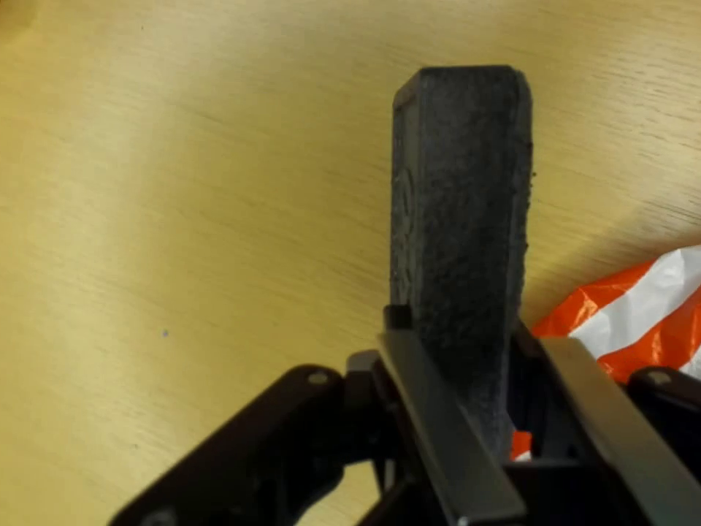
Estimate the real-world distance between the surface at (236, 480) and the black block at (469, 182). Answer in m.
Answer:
0.087 m
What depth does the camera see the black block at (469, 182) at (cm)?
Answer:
13.3 cm
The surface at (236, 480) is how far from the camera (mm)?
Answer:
84 mm
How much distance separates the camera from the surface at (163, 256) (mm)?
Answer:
340 mm
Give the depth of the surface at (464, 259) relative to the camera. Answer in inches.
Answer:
5.4 in
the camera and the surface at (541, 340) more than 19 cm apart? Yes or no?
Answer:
no
